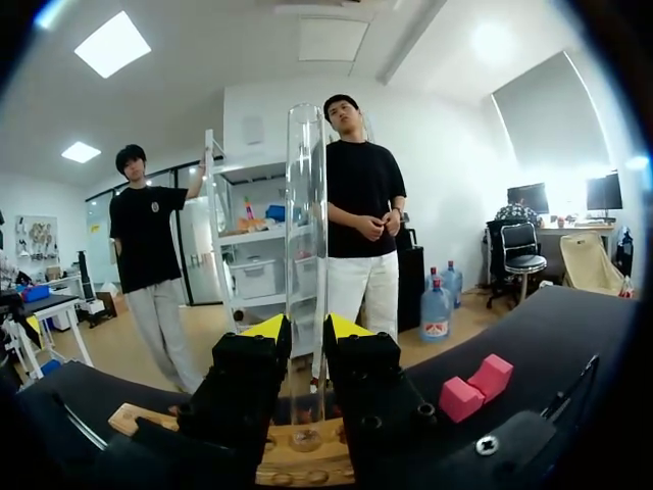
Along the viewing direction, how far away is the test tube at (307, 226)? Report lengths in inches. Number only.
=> 4.3
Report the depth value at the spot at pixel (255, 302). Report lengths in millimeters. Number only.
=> 1297
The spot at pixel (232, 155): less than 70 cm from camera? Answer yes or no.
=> No.
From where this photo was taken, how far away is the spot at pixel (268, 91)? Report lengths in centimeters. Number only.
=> 175.3
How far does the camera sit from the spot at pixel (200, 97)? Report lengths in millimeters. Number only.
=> 1784
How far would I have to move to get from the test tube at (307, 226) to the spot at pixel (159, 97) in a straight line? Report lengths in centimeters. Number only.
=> 267.0
